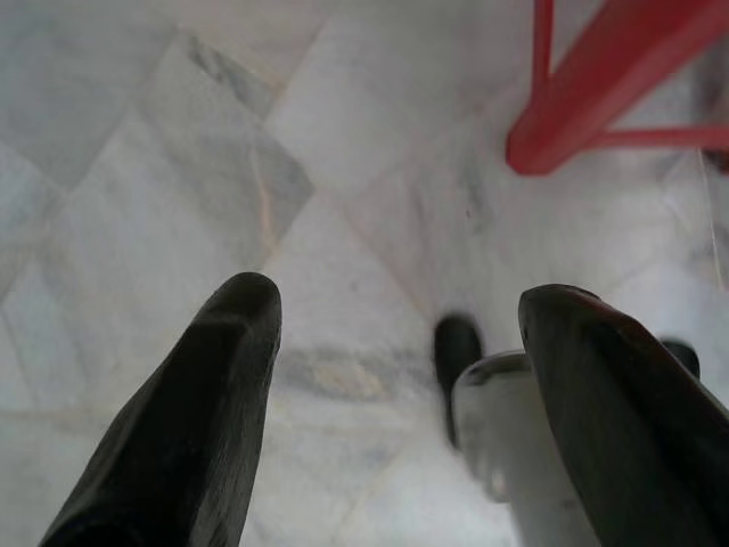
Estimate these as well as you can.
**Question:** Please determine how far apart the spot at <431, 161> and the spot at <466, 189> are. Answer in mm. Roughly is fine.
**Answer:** 65 millimetres

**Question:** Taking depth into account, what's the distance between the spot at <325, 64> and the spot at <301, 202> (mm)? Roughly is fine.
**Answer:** 209 millimetres

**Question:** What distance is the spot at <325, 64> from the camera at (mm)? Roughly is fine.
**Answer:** 684 millimetres

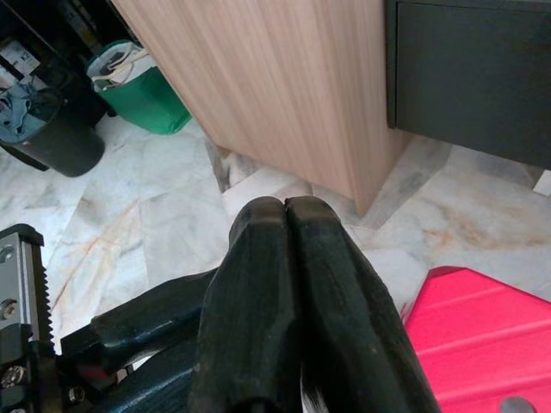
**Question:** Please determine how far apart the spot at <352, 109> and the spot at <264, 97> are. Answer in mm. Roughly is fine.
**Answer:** 200 millimetres

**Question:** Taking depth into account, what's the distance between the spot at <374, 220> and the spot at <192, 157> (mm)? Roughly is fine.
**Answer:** 732 millimetres

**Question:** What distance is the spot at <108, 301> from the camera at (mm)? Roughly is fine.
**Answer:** 1138 millimetres

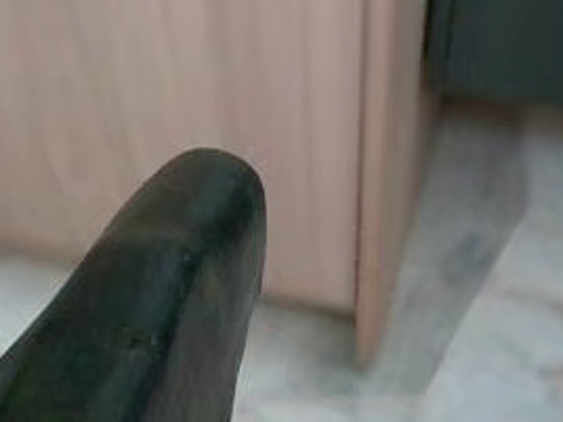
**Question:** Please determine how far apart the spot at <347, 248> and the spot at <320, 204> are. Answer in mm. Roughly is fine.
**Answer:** 51 millimetres

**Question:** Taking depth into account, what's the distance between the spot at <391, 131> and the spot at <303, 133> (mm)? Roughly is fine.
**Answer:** 71 millimetres

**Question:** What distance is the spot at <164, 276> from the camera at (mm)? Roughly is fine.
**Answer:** 75 millimetres

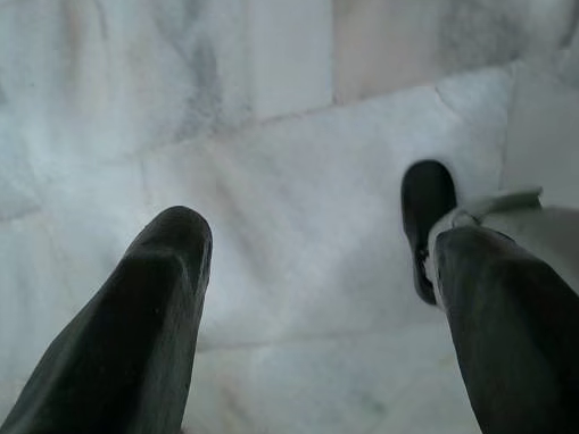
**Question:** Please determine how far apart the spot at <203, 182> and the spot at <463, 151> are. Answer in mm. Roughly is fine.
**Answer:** 372 millimetres

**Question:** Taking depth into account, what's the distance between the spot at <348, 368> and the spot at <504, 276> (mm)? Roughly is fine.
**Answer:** 646 millimetres

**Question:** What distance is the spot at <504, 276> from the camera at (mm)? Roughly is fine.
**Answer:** 74 millimetres

